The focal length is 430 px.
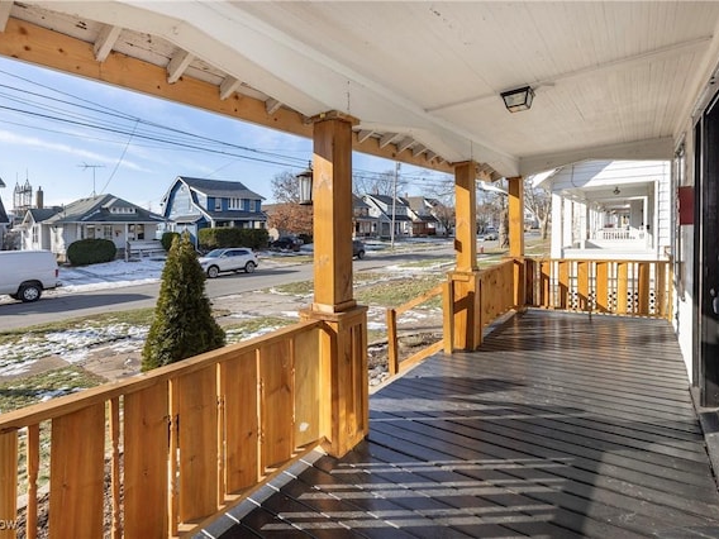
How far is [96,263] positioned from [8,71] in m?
13.9

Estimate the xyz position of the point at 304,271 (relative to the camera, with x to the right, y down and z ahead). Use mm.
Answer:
(-2226, 77, 17385)

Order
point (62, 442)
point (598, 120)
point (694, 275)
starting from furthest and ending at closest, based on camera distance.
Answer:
point (598, 120)
point (694, 275)
point (62, 442)

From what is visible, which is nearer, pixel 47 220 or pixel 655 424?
pixel 655 424

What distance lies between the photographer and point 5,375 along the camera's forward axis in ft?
18.7

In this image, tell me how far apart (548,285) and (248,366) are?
224 inches

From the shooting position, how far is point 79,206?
24.9 metres

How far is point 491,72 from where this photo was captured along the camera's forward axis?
2883 millimetres

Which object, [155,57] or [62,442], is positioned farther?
[155,57]

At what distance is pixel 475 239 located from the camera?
473 centimetres

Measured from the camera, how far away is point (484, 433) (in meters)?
2.88

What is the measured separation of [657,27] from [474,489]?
262 centimetres

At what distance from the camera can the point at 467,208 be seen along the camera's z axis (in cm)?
466

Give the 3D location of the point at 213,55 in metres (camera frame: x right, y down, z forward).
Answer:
(-0.67, -0.98, 1.96)

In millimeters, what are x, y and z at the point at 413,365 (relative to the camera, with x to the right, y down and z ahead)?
(538, 958, 4342)

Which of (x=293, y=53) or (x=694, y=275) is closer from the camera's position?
(x=293, y=53)

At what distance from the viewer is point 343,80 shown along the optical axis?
266cm

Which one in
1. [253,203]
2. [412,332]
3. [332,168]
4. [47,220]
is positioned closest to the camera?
[332,168]

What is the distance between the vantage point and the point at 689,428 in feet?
9.35

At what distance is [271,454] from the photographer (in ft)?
7.59

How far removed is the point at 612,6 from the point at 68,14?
234cm

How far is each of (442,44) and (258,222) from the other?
94.0 feet

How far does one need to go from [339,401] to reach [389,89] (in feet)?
7.13
